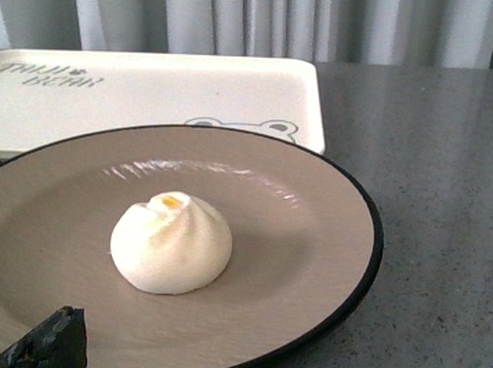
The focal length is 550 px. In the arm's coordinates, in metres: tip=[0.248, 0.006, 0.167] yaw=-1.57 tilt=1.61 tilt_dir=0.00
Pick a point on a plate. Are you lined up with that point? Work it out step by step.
Plate: pixel (20, 277)
Spot straight below the gripper: below the image
Error right in the image ≈ -0.125 m
Error up in the image ≈ 0.142 m
Image right, in the arm's axes = (cos(yaw), sin(yaw)) = (cos(-1.57), sin(-1.57)) = (0.001, -1.000)
Image up, in the arm's axes = (-sin(yaw), cos(yaw)) = (1.000, 0.001)
Move = error right · image right + error up · image up = -0.125 · (0.001, -1.000) + 0.142 · (1.000, 0.001) = (0.142, 0.125) m
Target = tip + move = (0.248, 0.006) + (0.142, 0.125) = (0.390, 0.131) m
Distance to move = √(0.142² + 0.125²) = 0.189 m
Lined up (within 0.02 m)? 0.189 ≥ 0.02, so no
